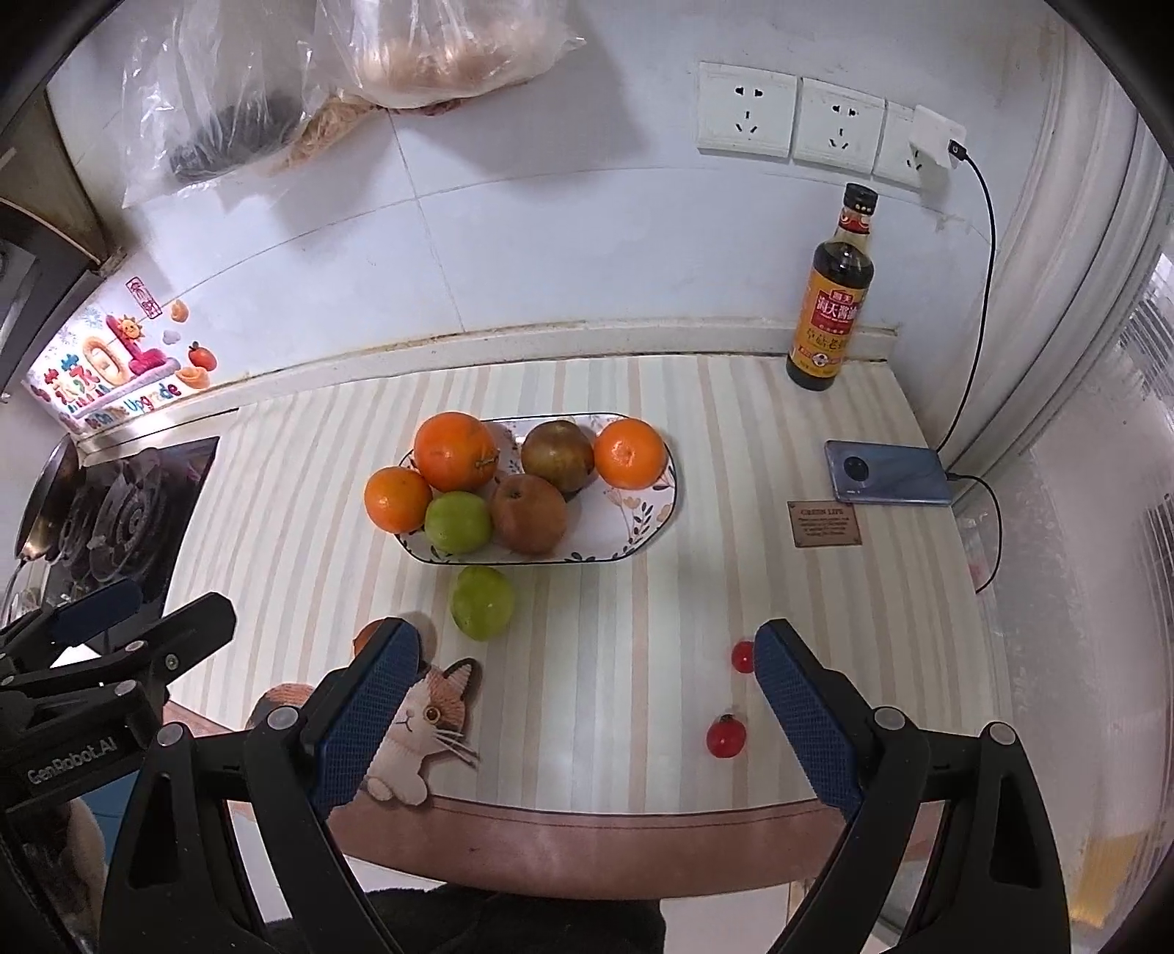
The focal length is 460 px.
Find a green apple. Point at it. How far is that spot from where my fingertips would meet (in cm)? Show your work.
Where the fingertips would meet: pixel (587, 624), depth ≈ 12.9 cm
Green apple: pixel (483, 594), depth ≈ 34.5 cm
Ahead = object depth - fingertip depth = 34.5 - 12.9 = 21.6 cm
Right of the fingertips ≈ -8.0 cm
Down from the fingertips ≈ 3.8 cm
Distance = √(ahead² + right² + down²) = √(21.6² + (-8.0)² + 3.8²) = 23.3 cm
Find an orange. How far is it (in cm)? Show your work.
Location: (629, 448)
Opposite edges: (594, 454), (667, 454)
Size in pixels = 667 - 594 = 73 px
True size ≈ 6.3 cm
Depth = focal length · true size / size in pixels = 460 · 6.3 / 73 = 39.7 cm
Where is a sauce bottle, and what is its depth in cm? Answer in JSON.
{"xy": [841, 269], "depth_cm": 33.9}
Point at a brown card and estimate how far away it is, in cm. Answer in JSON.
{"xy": [817, 521], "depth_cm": 39.7}
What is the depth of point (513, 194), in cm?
35.5
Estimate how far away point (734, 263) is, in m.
0.416
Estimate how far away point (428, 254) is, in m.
0.409
